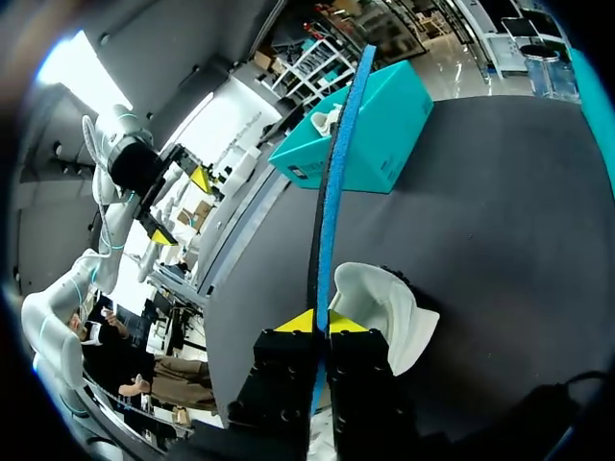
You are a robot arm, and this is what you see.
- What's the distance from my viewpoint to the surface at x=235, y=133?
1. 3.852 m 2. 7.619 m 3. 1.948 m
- 1. 3.852 m
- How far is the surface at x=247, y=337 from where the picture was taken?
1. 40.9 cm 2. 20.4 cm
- 1. 40.9 cm
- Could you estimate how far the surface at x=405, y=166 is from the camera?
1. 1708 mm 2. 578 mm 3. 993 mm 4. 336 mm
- 4. 336 mm
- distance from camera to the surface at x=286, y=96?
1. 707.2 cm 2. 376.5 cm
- 2. 376.5 cm
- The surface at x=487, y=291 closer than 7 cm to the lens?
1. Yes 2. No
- 2. No
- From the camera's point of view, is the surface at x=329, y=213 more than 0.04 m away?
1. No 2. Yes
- 2. Yes
